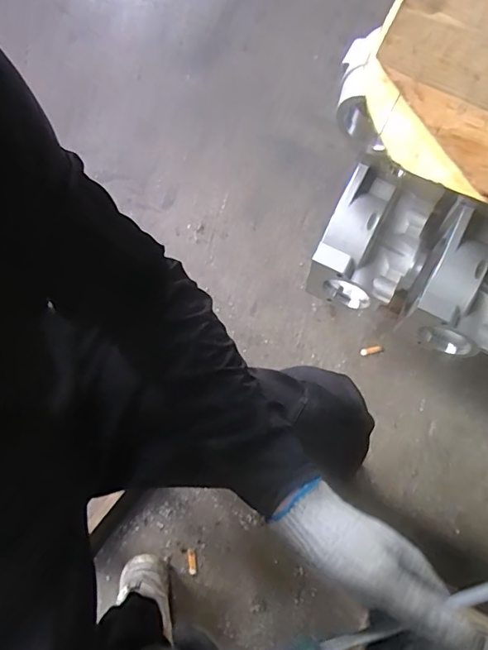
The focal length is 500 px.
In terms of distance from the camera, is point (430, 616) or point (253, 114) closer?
point (430, 616)

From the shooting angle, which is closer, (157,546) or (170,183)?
(157,546)

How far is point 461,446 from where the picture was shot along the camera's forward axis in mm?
989

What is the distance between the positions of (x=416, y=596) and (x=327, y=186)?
3.163 feet

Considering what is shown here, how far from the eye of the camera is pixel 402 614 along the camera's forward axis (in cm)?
31.2

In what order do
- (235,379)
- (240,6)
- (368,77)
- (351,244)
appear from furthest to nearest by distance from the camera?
1. (240,6)
2. (351,244)
3. (368,77)
4. (235,379)

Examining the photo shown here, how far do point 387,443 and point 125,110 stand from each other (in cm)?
95.9

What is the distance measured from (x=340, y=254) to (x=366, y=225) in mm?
56

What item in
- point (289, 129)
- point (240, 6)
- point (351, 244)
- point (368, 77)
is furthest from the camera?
point (240, 6)

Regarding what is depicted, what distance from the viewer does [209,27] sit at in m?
1.283

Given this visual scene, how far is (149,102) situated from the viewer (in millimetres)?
1203

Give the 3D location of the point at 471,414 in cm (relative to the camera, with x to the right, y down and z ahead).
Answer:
(43.9, 17.3, 96.0)

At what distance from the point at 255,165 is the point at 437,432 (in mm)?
706

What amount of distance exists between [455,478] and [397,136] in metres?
0.714

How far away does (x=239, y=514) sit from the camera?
913 mm

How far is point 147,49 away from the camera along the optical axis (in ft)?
4.096

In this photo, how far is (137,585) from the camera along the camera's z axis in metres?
0.801

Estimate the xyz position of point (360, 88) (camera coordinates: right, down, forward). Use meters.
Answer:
(0.148, -0.301, 0.633)

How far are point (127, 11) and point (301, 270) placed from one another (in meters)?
0.832

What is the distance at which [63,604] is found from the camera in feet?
1.665

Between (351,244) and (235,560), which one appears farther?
(235,560)

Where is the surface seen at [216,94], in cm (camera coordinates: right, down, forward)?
(-6.9, -57.1, 123.5)

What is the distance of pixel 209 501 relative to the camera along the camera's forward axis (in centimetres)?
92.2
